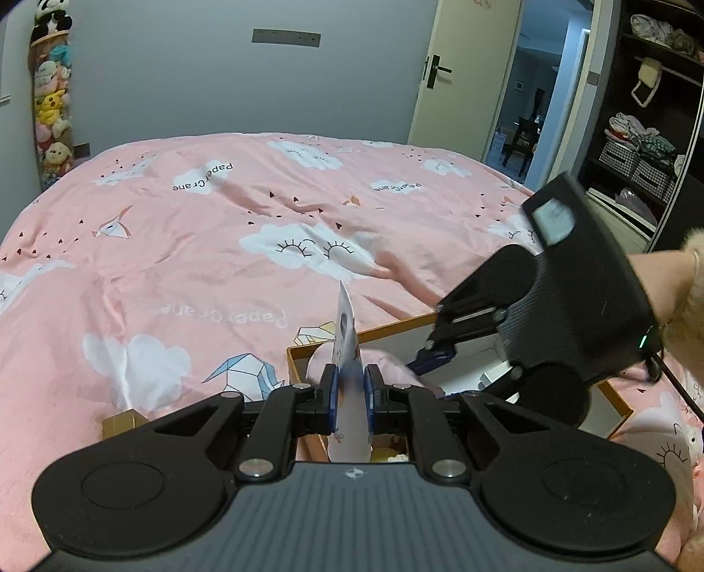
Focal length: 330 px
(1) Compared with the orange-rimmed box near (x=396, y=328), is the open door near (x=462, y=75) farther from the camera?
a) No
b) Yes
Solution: b)
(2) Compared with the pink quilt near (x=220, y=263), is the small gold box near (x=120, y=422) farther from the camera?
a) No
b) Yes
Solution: a)
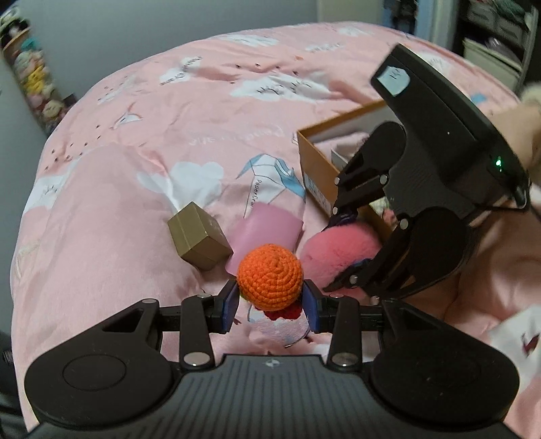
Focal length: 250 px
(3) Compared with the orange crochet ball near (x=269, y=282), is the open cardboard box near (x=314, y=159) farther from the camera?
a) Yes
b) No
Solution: a)
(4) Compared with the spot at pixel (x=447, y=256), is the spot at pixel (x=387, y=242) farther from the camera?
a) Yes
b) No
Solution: a)
